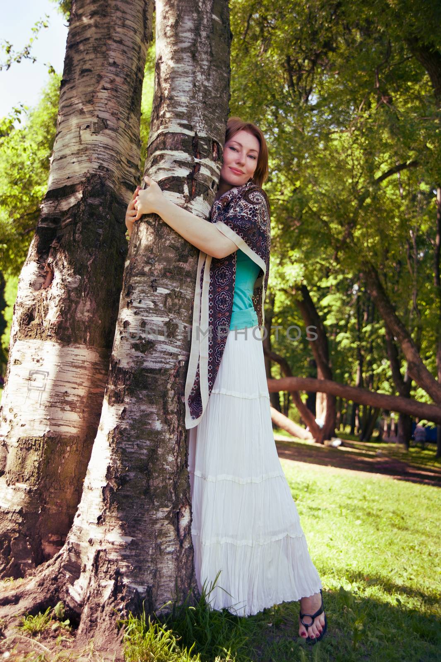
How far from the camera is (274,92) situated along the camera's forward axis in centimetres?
866

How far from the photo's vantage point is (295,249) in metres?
10.9

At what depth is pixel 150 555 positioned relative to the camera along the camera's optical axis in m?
1.97

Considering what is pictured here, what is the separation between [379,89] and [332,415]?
30.8 feet

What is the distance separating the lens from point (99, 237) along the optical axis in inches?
100

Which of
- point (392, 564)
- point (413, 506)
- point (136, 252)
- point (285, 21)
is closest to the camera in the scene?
point (136, 252)

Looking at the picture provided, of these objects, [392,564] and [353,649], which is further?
[392,564]

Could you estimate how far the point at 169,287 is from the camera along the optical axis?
2.18 meters

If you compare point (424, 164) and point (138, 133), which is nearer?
point (138, 133)

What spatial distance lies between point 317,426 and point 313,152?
8788mm

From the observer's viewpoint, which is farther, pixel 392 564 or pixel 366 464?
pixel 366 464

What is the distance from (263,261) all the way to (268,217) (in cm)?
27

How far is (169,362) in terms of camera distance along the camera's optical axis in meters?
2.14

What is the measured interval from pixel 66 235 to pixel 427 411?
855 cm

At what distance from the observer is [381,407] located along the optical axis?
32.6ft

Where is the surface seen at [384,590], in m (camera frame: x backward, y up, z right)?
(-3.29, -1.76, 1.11)

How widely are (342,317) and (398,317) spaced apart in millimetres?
6613

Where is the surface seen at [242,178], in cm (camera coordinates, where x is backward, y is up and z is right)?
(-262, 83, 12)

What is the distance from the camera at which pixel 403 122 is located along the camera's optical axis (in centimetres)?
795

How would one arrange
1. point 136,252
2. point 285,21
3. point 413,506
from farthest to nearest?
point 285,21, point 413,506, point 136,252

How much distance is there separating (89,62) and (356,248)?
900cm

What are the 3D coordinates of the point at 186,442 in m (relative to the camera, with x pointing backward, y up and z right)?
(-2.22, -0.51, -0.15)

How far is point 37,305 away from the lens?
96.7 inches
